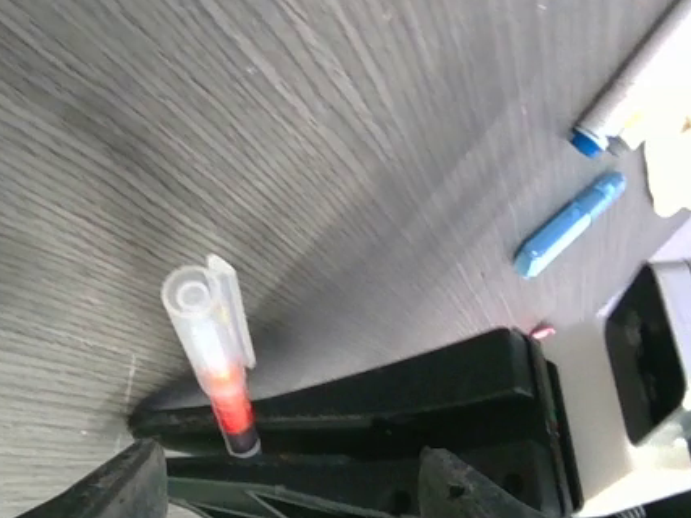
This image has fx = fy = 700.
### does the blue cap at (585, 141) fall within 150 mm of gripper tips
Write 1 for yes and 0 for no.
0

